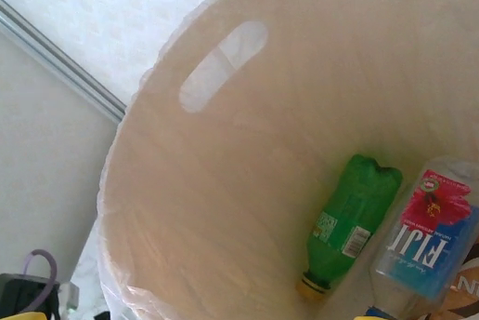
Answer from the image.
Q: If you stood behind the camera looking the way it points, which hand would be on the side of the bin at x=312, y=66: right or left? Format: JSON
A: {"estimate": "right"}
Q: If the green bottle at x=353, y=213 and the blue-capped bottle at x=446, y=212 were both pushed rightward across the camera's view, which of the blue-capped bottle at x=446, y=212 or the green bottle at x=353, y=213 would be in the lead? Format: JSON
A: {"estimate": "the blue-capped bottle"}
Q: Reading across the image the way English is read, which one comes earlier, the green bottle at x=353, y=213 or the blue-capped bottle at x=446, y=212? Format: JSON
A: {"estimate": "the green bottle"}
